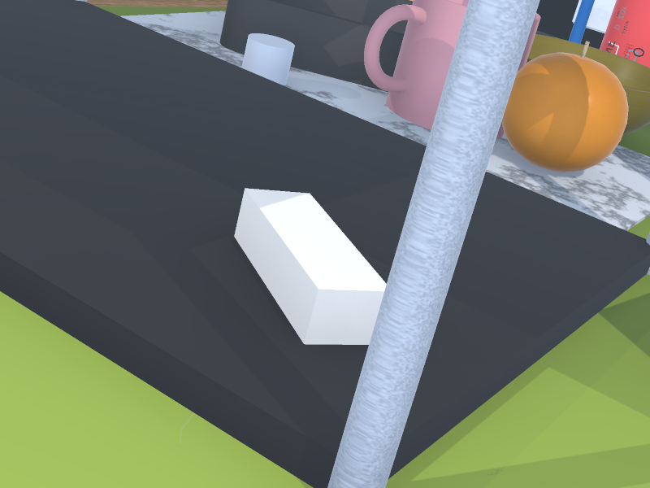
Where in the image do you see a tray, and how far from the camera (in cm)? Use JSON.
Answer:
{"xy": [318, 32], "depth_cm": 74.7}

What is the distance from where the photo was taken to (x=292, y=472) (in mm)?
317

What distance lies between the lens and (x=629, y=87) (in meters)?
0.823

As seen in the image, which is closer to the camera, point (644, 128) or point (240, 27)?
point (240, 27)

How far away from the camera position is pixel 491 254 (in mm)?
481

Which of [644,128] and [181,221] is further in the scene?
[644,128]

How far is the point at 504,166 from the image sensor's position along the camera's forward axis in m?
0.658

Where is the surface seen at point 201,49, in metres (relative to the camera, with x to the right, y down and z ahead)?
(-0.088, -0.139, 0.744)

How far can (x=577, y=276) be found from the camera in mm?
481

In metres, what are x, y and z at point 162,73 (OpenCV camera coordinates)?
(-0.097, -0.101, 0.621)

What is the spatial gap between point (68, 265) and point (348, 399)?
114 millimetres

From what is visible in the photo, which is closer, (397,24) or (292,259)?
(292,259)

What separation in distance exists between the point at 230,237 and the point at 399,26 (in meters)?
0.507

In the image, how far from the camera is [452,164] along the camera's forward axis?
25.7 cm

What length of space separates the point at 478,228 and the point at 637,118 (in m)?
0.285

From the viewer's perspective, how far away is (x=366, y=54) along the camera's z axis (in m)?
0.676

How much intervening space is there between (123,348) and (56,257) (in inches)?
2.05

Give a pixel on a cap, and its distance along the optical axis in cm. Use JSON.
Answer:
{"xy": [268, 57], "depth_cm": 68.9}

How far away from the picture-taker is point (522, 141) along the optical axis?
0.651m
